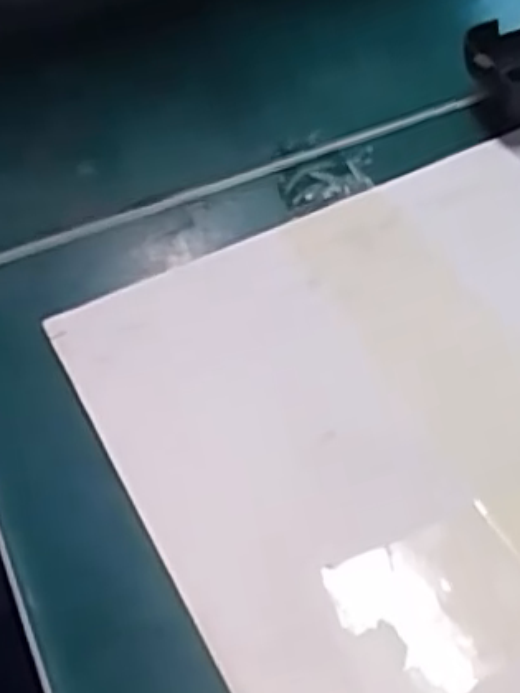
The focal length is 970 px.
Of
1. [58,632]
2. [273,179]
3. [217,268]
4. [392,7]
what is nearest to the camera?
[58,632]

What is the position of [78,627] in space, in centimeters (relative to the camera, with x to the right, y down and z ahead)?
(-4.7, 7.4, 26.5)

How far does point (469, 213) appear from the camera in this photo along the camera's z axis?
35.7 centimetres

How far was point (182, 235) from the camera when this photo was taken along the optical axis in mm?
365

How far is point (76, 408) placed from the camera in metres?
0.314

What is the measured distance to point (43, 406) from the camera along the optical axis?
0.316 meters

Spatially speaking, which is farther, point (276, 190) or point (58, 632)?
point (276, 190)

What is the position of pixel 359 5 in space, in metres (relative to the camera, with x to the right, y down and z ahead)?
(0.053, -0.185, 0.513)

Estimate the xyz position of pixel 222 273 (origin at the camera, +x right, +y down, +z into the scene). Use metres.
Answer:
(-0.013, -0.026, 0.343)

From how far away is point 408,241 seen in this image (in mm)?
350

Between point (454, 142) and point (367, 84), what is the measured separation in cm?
15.8

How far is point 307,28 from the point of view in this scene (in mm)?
509

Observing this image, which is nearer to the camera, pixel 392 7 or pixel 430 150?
pixel 430 150

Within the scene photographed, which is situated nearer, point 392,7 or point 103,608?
point 103,608

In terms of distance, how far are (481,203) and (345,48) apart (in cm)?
20.1

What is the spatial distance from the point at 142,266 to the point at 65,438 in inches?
3.03

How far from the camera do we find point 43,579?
0.276m

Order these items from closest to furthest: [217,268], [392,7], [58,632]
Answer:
1. [58,632]
2. [217,268]
3. [392,7]

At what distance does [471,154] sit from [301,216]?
77 mm

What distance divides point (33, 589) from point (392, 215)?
0.593ft

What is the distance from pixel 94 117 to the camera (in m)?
0.505

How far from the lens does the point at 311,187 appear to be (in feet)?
1.222

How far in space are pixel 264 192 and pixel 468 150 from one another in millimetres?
84
